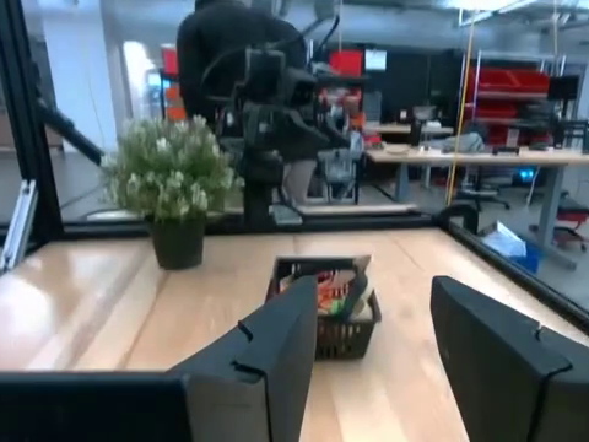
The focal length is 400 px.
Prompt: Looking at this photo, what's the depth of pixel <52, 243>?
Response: 73.1 cm

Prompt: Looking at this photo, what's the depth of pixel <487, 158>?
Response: 235.0 cm

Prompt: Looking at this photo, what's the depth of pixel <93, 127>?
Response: 503.9 cm

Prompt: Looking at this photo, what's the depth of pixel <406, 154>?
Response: 247.7 cm

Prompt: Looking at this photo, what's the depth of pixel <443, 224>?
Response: 77.4 cm

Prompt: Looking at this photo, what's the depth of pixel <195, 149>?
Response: 54.8 cm

